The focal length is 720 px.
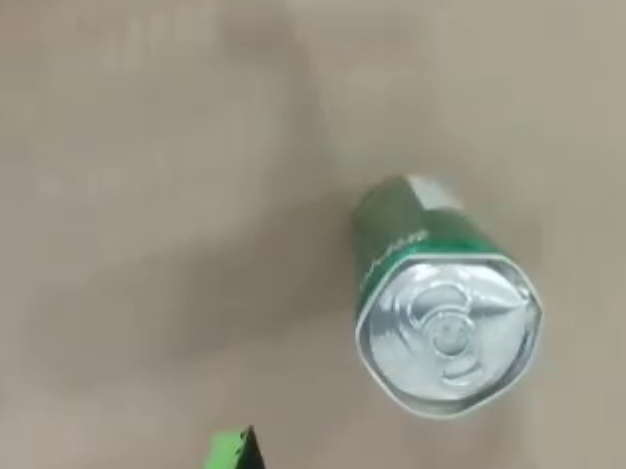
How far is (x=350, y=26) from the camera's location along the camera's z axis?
31.1cm

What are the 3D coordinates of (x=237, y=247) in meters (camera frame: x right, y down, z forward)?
(-0.035, 0.006, 0.329)

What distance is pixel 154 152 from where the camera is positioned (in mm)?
321

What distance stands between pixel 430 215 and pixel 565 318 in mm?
138

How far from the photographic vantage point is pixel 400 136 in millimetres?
319

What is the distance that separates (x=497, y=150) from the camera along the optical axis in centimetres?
32.0

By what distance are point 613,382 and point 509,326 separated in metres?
0.181

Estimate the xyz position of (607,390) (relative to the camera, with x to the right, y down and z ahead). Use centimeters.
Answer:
(14.9, 8.0, 34.1)

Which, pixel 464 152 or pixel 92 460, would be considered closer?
pixel 464 152

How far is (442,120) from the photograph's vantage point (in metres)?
0.318

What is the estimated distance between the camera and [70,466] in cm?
35.1

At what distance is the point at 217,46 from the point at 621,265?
21.8 cm

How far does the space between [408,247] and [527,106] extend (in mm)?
148

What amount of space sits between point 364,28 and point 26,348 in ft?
0.732

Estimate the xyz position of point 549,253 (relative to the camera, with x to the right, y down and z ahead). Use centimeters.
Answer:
(11.2, 0.9, 32.8)

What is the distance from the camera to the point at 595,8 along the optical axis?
30.8cm

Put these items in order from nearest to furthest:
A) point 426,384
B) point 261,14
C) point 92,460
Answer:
1. point 426,384
2. point 261,14
3. point 92,460

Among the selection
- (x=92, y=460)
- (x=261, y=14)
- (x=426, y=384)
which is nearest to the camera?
(x=426, y=384)

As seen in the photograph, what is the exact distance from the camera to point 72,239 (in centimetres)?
32.9

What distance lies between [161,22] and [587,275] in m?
0.232

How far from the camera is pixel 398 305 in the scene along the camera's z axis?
0.197 m

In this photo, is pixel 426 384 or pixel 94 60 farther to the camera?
pixel 94 60
